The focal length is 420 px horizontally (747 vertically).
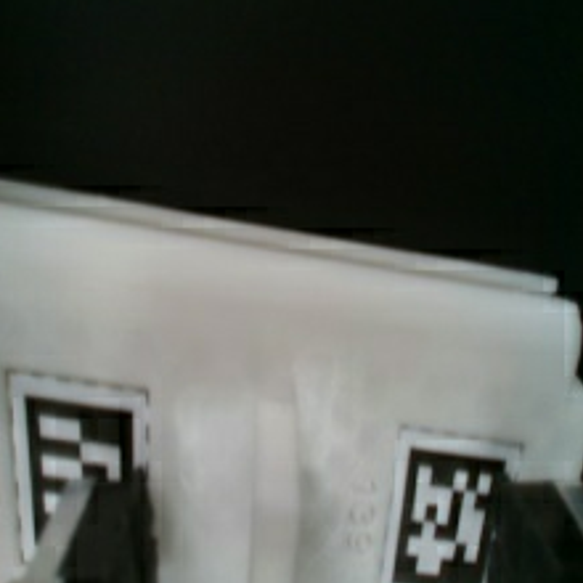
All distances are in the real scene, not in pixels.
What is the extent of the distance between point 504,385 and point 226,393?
53mm

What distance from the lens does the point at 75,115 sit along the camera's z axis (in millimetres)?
80

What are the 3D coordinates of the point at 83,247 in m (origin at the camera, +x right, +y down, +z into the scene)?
(-0.036, -0.004, 0.073)

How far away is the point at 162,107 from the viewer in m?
0.080

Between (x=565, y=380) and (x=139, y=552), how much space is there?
0.085 meters

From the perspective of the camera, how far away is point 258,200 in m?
0.084

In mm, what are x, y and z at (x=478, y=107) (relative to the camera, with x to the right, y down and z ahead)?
(37, -20, 82)

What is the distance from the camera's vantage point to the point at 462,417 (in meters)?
0.082

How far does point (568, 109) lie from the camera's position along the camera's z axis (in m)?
0.083

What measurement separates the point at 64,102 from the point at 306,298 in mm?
50

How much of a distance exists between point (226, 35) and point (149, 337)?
34 mm

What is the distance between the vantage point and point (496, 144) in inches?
3.29

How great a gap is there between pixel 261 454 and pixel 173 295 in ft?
0.073

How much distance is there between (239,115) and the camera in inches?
3.19

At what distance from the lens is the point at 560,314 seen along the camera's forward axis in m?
0.078

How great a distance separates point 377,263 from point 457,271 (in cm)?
1.6

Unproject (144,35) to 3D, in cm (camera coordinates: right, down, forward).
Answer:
(-2.7, -2.7, 7.7)

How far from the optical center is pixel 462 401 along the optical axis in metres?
0.081
